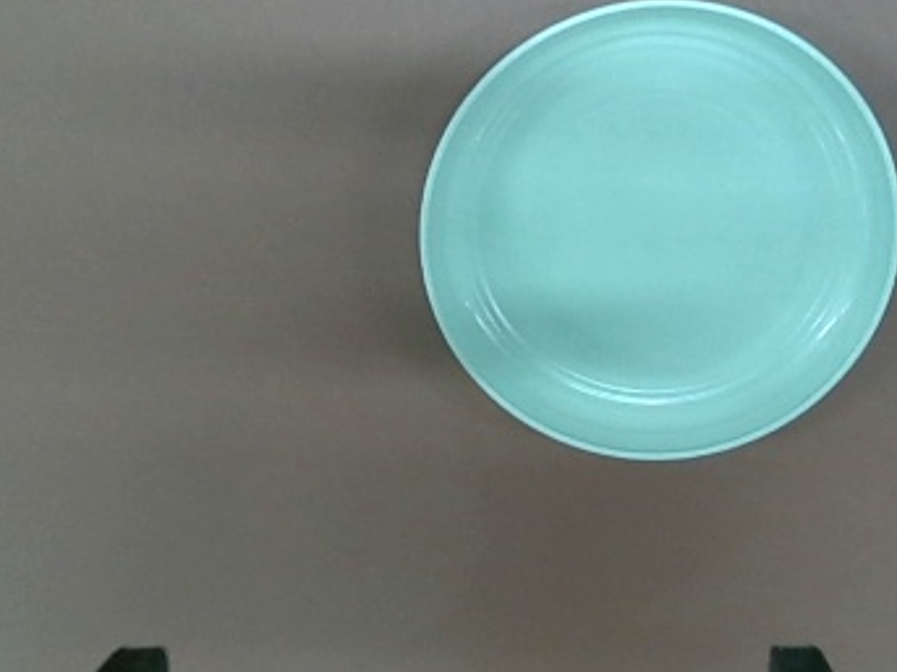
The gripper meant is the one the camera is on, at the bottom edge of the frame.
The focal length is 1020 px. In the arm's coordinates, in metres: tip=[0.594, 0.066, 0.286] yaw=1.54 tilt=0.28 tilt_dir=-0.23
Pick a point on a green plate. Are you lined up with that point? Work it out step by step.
Green plate: pixel (660, 236)
Spot straight below the gripper: (547, 191)
Offset right in the picture ≈ 0.049 m
Offset up in the picture ≈ -0.022 m
Picture right, in the arm's axes = (cos(yaw), sin(yaw)) = (cos(1.54), sin(1.54)) = (0.031, 1.000)
Picture up, in the arm's axes = (-sin(yaw), cos(yaw)) = (-1.000, 0.031)
Move = offset right * picture right + offset up * picture up = 0.049 * (0.031, 1.000) + (-0.022) * (-1.000, 0.031) = (0.024, 0.048) m
New position = tip + move = (0.594, 0.066) + (0.024, 0.048) = (0.618, 0.114) m
Length of the move = sqrt(0.024^2 + 0.048^2) = 0.054 m
Lined up (within 0.02 m)? 0.054 >= 0.02, so no
